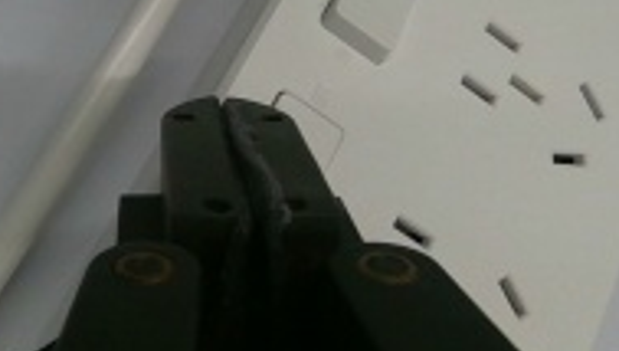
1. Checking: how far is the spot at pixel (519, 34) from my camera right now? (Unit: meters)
That's 0.15 meters.
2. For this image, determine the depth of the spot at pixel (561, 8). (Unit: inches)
That's 6 inches.
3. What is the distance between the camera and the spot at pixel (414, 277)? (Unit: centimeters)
8 centimeters or so.
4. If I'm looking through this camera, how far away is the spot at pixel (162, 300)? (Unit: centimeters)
Maybe 7 centimeters.
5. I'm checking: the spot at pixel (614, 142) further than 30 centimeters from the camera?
no
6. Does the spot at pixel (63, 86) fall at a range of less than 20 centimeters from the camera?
yes
